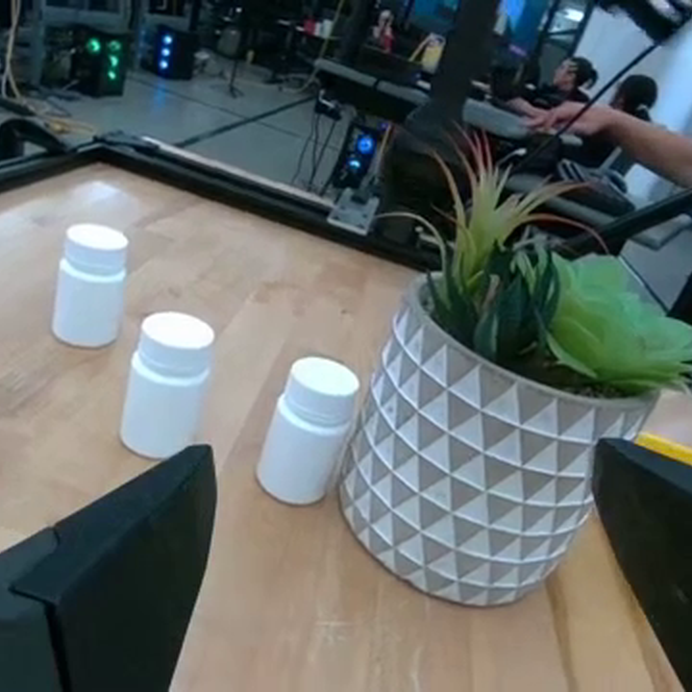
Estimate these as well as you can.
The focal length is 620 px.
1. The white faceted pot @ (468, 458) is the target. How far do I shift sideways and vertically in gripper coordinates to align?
You'd move 4.3 cm right and 8.0 cm down.
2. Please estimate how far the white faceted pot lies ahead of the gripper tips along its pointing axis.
Looks like 14.1 cm.
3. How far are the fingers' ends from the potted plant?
16.4 cm from the fingertips.
